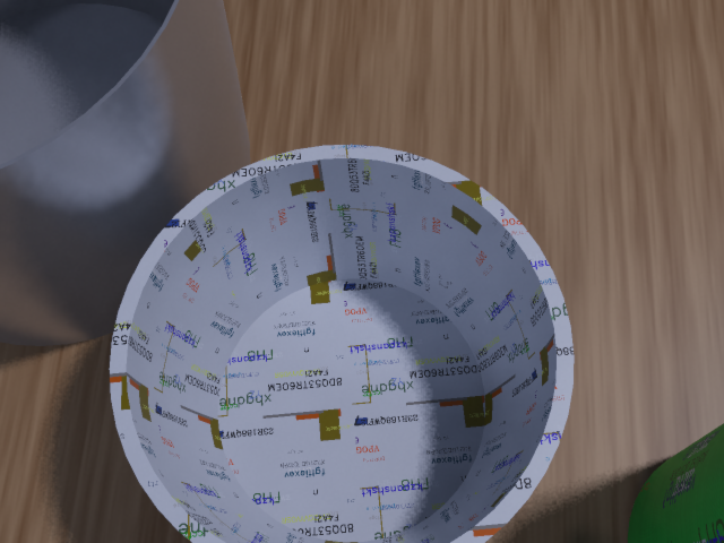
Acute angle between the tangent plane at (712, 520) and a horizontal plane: 90 degrees
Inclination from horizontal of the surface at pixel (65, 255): 88 degrees
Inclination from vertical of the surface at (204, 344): 16 degrees
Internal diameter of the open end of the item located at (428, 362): 12.6 centimeters
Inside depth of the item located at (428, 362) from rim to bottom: 6.9 centimeters
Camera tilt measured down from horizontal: 68 degrees
